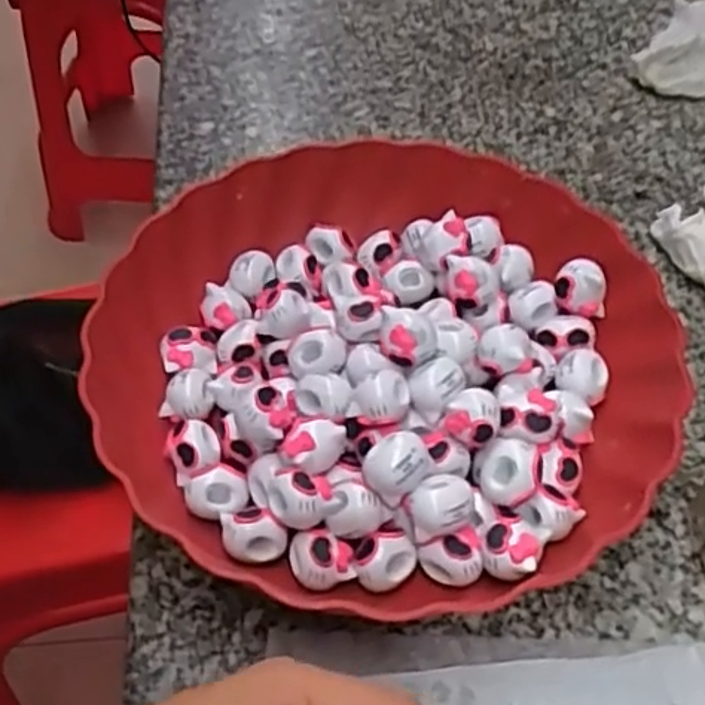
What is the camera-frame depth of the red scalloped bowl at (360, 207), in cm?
39.4
